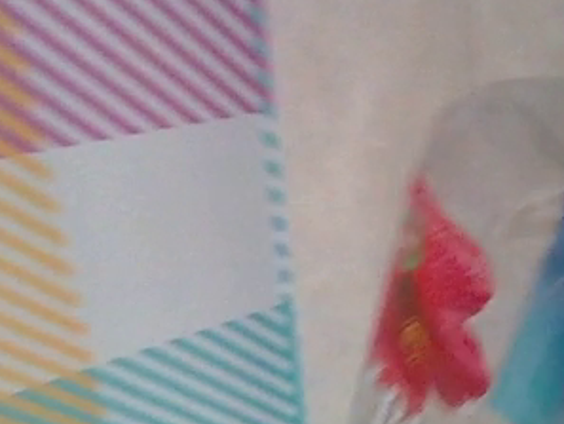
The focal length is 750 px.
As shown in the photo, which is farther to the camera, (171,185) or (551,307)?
(171,185)

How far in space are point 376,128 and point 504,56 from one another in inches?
2.35

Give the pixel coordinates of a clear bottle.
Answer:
[528, 337]

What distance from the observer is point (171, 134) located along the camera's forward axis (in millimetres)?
302

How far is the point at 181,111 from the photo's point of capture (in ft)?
0.99

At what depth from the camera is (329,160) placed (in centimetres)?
26.7

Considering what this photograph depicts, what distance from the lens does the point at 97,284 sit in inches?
11.81

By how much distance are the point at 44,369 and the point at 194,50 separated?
135 millimetres

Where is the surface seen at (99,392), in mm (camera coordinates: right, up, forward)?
(-73, -74, 310)

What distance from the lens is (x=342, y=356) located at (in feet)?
0.96

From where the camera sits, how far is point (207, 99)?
30.6 centimetres

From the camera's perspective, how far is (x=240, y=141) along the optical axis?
317 mm

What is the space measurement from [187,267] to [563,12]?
0.19m

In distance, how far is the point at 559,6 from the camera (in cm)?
16.9

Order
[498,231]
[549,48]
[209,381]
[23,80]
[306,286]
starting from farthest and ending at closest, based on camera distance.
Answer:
1. [209,381]
2. [306,286]
3. [23,80]
4. [498,231]
5. [549,48]

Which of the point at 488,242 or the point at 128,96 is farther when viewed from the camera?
the point at 128,96

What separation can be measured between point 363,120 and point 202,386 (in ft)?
0.50

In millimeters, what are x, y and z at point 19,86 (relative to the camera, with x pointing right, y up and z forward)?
(-88, 42, 273)
